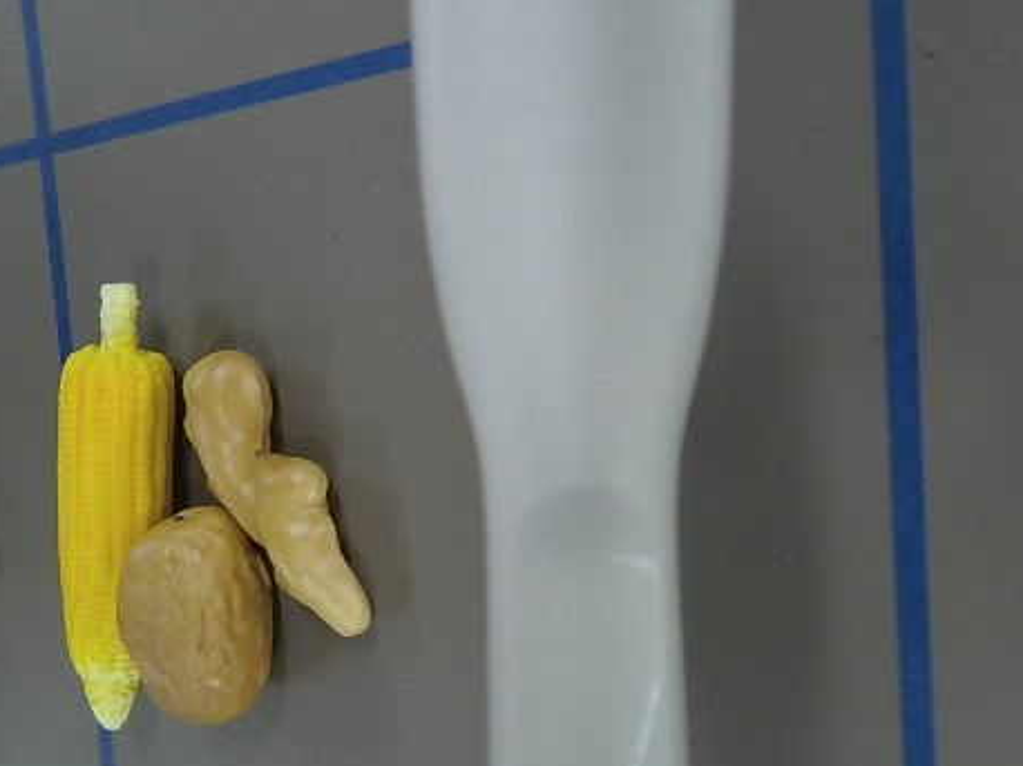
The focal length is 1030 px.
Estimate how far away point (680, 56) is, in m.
0.127
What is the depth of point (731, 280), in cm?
35.4
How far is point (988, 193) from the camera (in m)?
0.313
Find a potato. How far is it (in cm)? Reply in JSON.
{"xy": [197, 608], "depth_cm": 42.8}
